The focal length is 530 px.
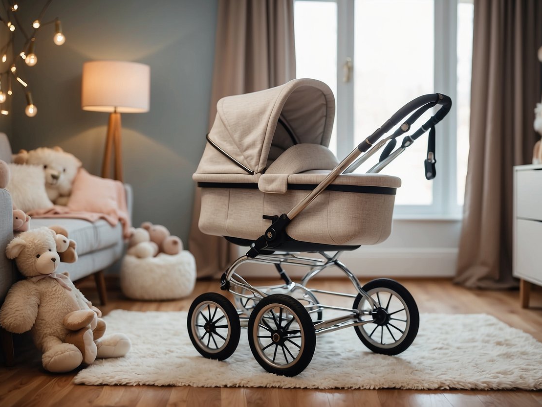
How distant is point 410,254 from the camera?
4.01m

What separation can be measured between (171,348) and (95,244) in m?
0.81

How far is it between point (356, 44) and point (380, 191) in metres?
2.56

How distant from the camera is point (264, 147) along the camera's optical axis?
1.99 metres

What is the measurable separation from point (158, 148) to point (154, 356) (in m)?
2.06

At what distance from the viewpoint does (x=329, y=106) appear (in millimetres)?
2250

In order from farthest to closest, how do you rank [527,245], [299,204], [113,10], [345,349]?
1. [113,10]
2. [527,245]
3. [345,349]
4. [299,204]

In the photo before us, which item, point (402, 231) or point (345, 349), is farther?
point (402, 231)

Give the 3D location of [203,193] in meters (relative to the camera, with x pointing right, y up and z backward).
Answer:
(-0.28, 0.04, -2.22)

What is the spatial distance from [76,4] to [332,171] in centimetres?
287

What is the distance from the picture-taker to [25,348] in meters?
2.22

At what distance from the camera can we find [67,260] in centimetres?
217

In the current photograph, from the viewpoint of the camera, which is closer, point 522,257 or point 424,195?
point 522,257

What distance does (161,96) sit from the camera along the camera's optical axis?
3878 mm

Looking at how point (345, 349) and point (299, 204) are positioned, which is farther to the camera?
point (345, 349)

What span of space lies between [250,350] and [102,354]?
0.57 m

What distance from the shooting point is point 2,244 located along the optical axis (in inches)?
75.1

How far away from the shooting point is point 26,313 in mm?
1901

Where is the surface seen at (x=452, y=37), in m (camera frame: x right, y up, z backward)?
(1.37, 1.25, -4.02)

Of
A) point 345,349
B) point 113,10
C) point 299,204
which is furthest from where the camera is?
point 113,10

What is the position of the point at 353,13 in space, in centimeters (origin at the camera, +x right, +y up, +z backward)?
(62, 142, -402)

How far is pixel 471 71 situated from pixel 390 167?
893 millimetres

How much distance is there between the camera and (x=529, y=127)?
3848mm
